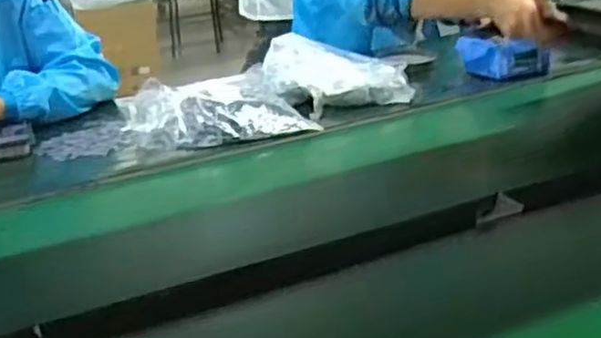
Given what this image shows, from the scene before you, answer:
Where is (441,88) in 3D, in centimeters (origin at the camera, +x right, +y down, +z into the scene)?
(35.1, -20.2, 187.0)

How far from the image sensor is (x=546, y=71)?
1247 mm

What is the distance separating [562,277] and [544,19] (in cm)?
50.4

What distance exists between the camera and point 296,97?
1.179 meters

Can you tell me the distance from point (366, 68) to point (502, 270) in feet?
1.489

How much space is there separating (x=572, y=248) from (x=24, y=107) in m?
0.976

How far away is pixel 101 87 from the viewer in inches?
48.00

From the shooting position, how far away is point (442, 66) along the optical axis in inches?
72.75

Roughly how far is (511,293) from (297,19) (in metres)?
0.751

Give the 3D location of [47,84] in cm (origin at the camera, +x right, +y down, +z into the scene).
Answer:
(-41.1, -13.8, 112.6)

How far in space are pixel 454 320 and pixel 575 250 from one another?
0.258 metres

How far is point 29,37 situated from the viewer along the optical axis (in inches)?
46.88

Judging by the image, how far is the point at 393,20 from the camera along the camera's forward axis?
1.273 m

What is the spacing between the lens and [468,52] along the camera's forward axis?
128.7cm

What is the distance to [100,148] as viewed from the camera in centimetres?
105.7

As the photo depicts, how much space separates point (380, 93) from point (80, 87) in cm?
49.7

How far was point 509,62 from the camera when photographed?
1225mm

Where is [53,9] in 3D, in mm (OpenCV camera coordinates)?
(-426, -276, 1195)

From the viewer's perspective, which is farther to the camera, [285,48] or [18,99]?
[285,48]

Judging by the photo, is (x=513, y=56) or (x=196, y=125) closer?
(x=196, y=125)

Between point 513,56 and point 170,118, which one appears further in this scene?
point 513,56
